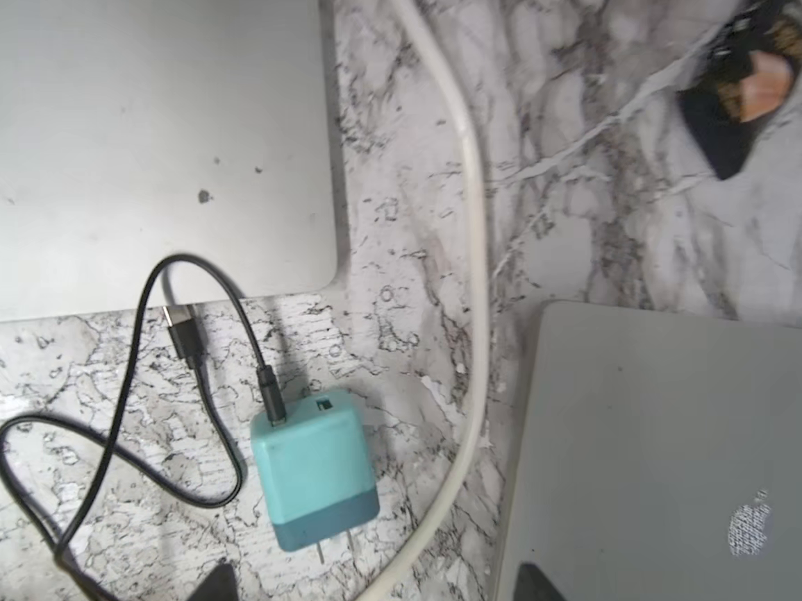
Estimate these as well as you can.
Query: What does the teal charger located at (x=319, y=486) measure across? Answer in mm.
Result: 40 mm
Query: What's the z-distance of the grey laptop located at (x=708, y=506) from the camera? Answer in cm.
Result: 25.7 cm
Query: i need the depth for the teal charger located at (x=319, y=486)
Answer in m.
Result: 0.173 m
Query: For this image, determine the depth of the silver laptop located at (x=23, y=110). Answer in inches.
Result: 5.7 in
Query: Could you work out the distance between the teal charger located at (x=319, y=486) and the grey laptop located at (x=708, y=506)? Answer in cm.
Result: 22.3 cm
